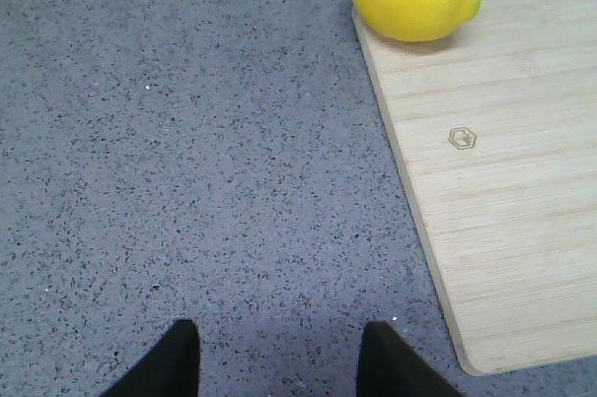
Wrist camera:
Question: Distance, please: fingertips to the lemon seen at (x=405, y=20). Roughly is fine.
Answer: Roughly 26 cm

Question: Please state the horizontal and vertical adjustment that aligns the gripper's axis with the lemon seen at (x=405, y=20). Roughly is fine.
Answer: 8 cm to the right; 8 cm up

